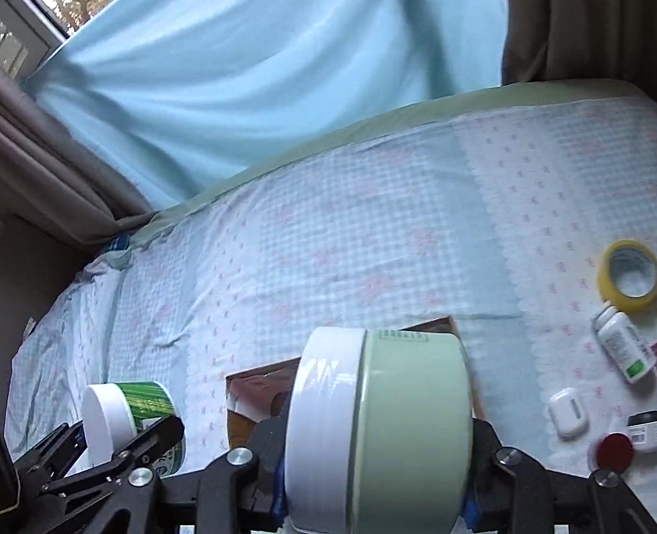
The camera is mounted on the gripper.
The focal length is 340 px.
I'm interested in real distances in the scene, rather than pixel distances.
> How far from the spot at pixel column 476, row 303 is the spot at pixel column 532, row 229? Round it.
The distance is about 15 cm.
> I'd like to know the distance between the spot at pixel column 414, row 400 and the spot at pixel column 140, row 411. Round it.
The distance is about 19 cm.
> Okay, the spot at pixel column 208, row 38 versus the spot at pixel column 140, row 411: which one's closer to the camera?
That's the spot at pixel column 140, row 411.
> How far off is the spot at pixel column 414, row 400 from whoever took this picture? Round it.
Approximately 8 cm.
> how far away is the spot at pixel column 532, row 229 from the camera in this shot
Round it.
Depth: 43 cm.
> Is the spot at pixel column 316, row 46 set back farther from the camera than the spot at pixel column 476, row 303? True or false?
True
